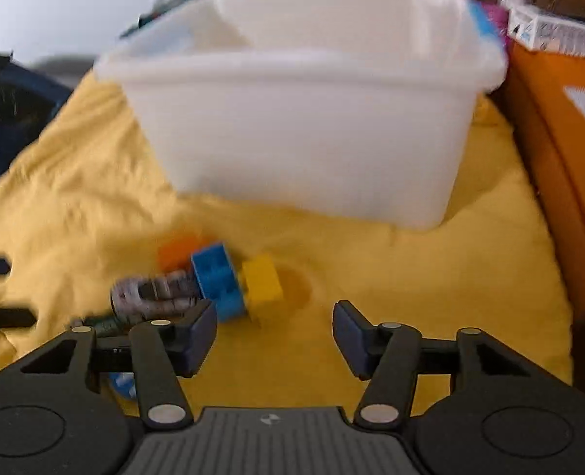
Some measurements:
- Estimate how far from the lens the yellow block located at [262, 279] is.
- It's about 211 mm away.
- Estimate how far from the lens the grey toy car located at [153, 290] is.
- It's about 216 mm away.
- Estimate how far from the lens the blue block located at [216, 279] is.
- It's about 223 mm away.
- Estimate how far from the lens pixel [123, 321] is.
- It's about 205 mm away.
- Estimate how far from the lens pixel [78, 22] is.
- It's about 708 mm away.
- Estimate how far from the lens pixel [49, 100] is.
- It's about 661 mm away.
